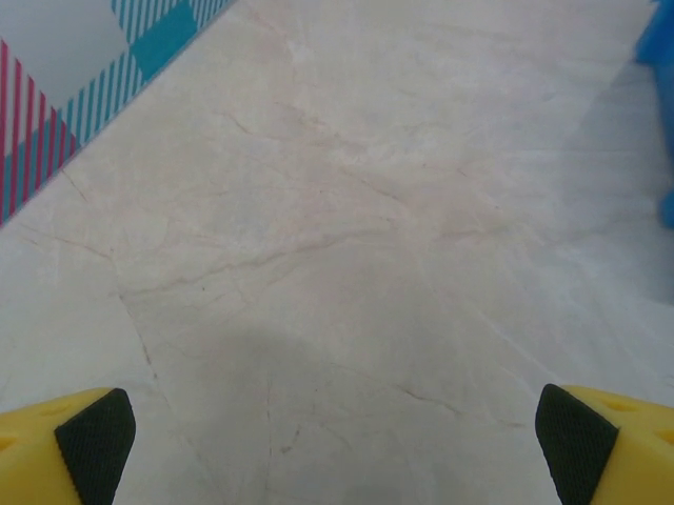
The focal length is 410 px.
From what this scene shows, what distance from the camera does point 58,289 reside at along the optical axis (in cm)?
20.1

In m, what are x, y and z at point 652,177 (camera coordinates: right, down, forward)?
(0.171, -0.041, 0.217)

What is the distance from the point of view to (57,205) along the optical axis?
230 mm

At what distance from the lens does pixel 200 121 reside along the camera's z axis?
0.262 meters

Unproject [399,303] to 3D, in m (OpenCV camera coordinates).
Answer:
(0.031, 0.022, 0.186)

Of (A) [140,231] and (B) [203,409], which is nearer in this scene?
(B) [203,409]

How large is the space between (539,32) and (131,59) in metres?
0.323

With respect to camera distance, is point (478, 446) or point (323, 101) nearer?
point (478, 446)

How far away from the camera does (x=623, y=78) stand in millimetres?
261

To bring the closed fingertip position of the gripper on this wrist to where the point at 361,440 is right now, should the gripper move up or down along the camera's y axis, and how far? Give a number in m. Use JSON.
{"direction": "down", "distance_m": 0.036}

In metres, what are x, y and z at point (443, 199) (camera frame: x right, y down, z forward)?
(0.059, -0.029, 0.217)

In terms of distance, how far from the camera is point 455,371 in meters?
0.169

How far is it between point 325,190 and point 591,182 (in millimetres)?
141

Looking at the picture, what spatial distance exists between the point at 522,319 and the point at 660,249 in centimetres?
8.0

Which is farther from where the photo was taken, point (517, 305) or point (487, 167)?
point (487, 167)

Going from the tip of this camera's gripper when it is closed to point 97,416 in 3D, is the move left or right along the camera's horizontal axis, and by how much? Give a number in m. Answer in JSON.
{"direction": "left", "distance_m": 0.046}

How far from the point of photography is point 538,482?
14.6 centimetres

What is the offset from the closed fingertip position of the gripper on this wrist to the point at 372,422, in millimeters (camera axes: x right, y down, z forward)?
(15, 30, 67)

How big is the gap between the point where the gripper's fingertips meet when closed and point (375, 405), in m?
0.077

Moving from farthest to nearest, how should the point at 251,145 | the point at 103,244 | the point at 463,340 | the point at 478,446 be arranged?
1. the point at 251,145
2. the point at 103,244
3. the point at 463,340
4. the point at 478,446

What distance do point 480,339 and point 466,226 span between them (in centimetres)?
5.9

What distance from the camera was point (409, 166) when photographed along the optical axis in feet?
0.757

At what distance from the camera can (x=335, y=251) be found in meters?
0.203

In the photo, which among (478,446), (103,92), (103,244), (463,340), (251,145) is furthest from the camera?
(103,92)

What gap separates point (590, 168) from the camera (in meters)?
0.223

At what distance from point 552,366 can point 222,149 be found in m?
0.205

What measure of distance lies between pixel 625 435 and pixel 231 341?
0.483ft
